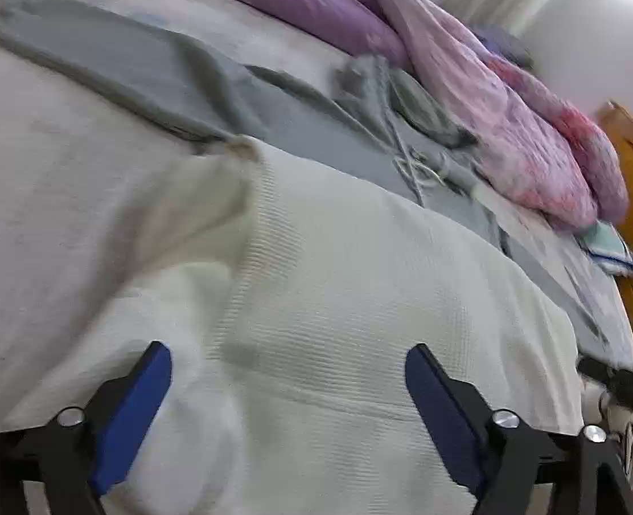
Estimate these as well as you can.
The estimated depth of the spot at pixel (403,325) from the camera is 171 millimetres.
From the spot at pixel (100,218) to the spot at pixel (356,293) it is 149 millimetres.
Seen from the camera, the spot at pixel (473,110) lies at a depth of 568 millimetres.
